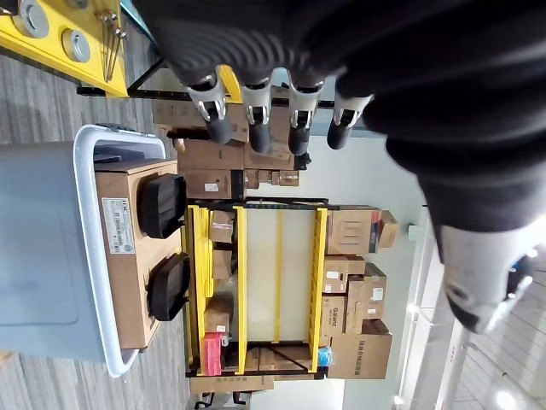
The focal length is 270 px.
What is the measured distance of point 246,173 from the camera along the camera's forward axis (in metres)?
2.189

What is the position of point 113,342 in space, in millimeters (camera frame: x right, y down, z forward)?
(-344, 253, 552)

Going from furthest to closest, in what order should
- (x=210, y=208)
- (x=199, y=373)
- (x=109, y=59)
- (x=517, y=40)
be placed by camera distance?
(x=199, y=373), (x=210, y=208), (x=109, y=59), (x=517, y=40)

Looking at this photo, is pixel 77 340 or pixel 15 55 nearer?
pixel 77 340

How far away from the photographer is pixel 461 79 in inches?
3.85

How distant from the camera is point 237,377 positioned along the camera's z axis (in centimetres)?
264.9

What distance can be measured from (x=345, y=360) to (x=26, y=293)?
2.690m

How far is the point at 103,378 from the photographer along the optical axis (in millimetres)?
1220

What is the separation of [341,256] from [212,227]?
117.2 cm

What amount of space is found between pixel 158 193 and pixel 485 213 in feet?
1.834

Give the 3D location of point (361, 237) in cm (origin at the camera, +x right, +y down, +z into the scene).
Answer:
(74.3, 14.1, 237.2)

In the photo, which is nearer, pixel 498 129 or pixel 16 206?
pixel 498 129

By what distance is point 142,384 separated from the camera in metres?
1.607

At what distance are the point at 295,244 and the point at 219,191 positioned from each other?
960 millimetres

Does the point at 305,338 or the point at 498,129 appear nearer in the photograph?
the point at 498,129

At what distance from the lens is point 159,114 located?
5.497 ft

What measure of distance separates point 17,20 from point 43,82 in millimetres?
388

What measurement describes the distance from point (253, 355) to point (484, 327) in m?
2.962

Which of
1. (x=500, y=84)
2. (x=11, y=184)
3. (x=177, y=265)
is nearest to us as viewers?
(x=500, y=84)

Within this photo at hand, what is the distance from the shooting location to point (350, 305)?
7.983ft

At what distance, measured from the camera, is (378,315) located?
8.247 feet

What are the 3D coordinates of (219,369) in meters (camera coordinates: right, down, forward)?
(-0.550, 1.381, 2.471)

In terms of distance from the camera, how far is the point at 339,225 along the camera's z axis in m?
2.335
